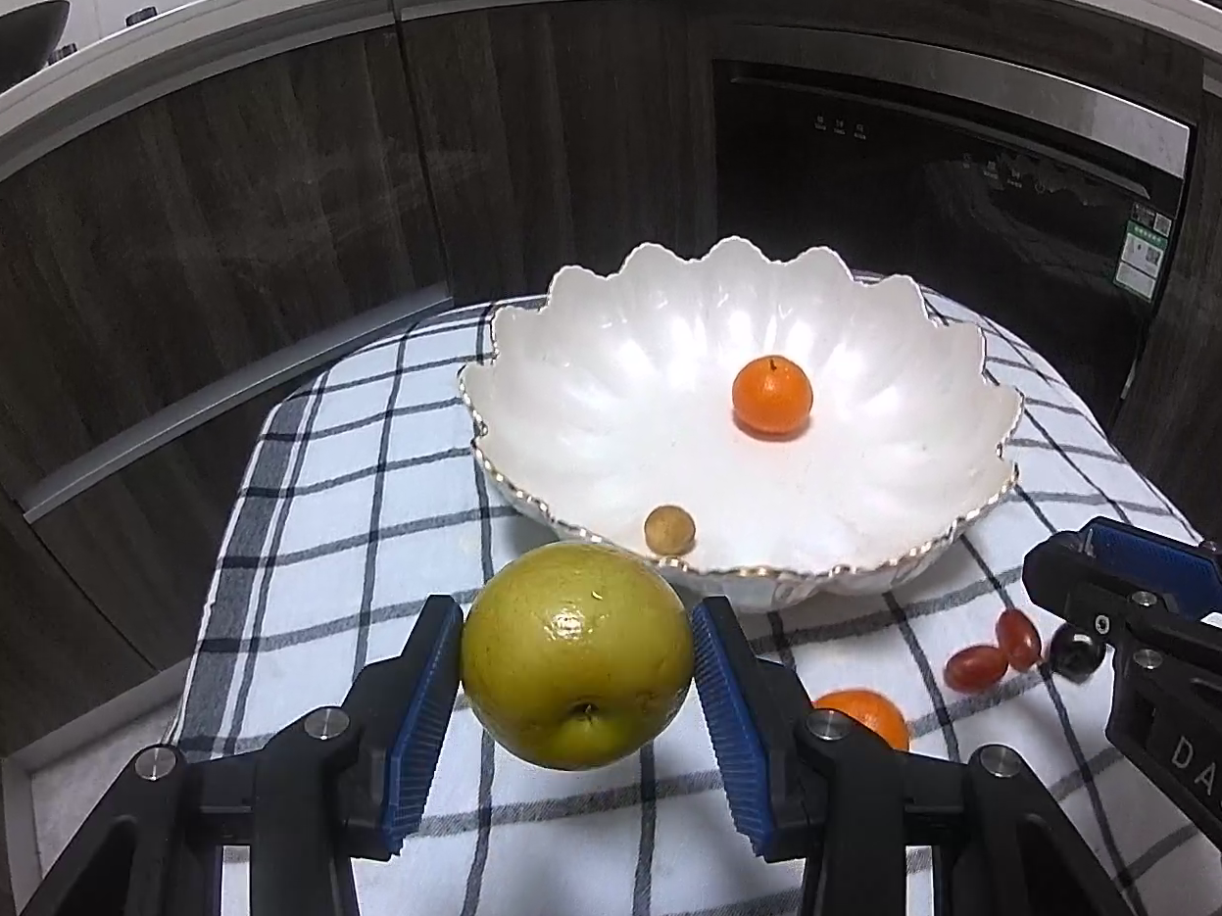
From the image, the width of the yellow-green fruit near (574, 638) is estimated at 4.4 cm.
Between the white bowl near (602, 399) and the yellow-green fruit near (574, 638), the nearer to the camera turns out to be the yellow-green fruit.
